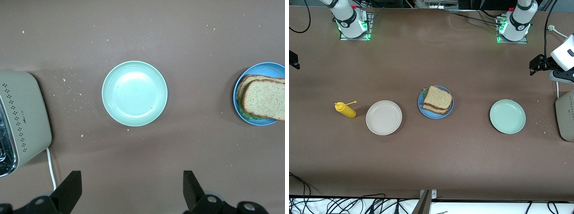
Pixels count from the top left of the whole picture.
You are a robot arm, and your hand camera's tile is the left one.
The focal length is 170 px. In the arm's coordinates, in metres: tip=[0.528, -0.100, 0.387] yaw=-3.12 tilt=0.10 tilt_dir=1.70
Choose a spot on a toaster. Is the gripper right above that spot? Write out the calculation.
Toaster: at (22, 120)
Going straight down, the gripper lands at: (139, 105)
Gap right in the image ~ -0.281 m
Gap up in the image ~ -0.009 m
Image right, in the arm's axes = (cos(yaw), sin(yaw)) = (cos(-3.12), sin(-3.12)) = (-1.000, -0.022)
Image up, in the arm's axes = (-sin(yaw), cos(yaw)) = (0.022, -1.000)
Move = gap right * image right + gap up * image up = -0.281 * (-1.000, -0.022) + (-0.009) * (0.022, -1.000) = (0.281, 0.015) m
Goal = tip + move = (0.528, -0.100) + (0.281, 0.015) = (0.809, -0.085) m
Length of the move = sqrt(0.281**2 + 0.015**2) = 0.281 m
Lined up (within 0.02 m)? 0.281 >= 0.02, so no
